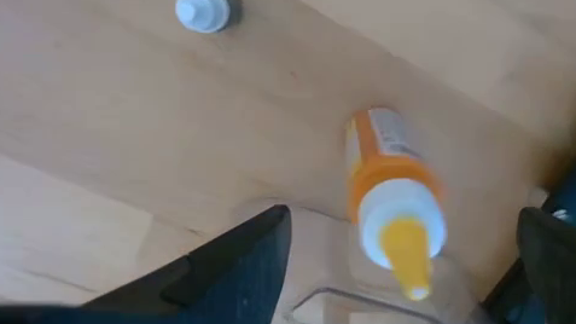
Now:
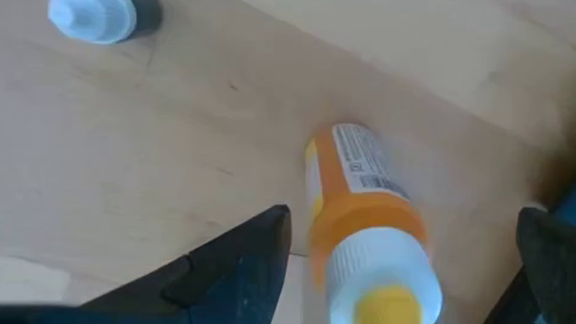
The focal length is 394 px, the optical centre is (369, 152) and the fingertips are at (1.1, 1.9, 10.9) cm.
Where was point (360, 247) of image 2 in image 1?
[385, 192]
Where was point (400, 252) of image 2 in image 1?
[416, 197]
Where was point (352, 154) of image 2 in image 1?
[384, 128]
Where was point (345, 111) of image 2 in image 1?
[381, 99]
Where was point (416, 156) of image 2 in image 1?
[437, 140]
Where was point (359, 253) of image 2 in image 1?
[384, 196]
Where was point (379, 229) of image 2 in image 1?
[401, 180]
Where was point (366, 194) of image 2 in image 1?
[394, 156]
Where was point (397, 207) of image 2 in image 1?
[417, 167]
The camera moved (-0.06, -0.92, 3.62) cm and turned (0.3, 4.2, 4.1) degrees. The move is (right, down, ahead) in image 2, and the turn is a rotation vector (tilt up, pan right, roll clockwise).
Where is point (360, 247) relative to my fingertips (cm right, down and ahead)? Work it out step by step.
Same point in image 1: (385, 192)
Lens distortion: small
Corrected for the turn = (385, 192) rotated by (-0.3, -4.2, -4.1) degrees = (359, 194)
Shift in y = 194 − 247 = -53 px
Pixels from centre = 194 − 152 = 42 px
Depth = (focal length × move down − pixels from centre × move ahead) ÷ shift = (394 × (-0.92) − 42 × 3.62) ÷ (-53) = (-362.48 − 152.04) ÷ (-53) = -514.52 ÷ (-53) = 9.7 cm
Right of the camera = (x − centre x) × depth ÷ focal length = (360 − 369) × 9.7 ÷ 394 = -0.2 cm
Down from the camera = (y − centre y) × depth ÷ focal length = (247 − 152) × 9.7 ÷ 394 = 2.3 cm
From the fingertips = (right, down, depth) − fingertips = (-0.2, 2.3, 9.7) − (1.1, 1.9, 10.9) = (-1.3, 0.4, -1.2) cm
Between the fingers? yes
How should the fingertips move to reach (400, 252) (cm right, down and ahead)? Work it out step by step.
Same point in image 1: (416, 197)
Lens distortion: small
Corrected for the turn = (416, 197) rotated by (-0.3, -4.2, -4.1) degrees = (390, 196)
Shift in y = 196 − 252 = -56 px
Pixels from centre = 196 − 152 = 44 px
Depth = (focal length × move down − pixels from centre × move ahead) ÷ shift = (394 × (-0.92) − 44 × 3.62) ÷ (-56) = (-362.48 − 159.28) ÷ (-56) = -521.76 ÷ (-56) = 9.3 cm
Right of the camera = (x − centre x) × depth ÷ focal length = (400 − 369) × 9.3 ÷ 394 = 0.7 cm
Down from the camera = (y − centre y) × depth ÷ focal length = (252 − 152) × 9.3 ÷ 394 = 2.4 cm
From the fingertips = (right, down, depth) − fingertips = (0.7, 2.4, 9.3) − (1.1, 1.9, 10.9) = (-0.4, 0.5, -1.6) cm
Between the fingers? yes
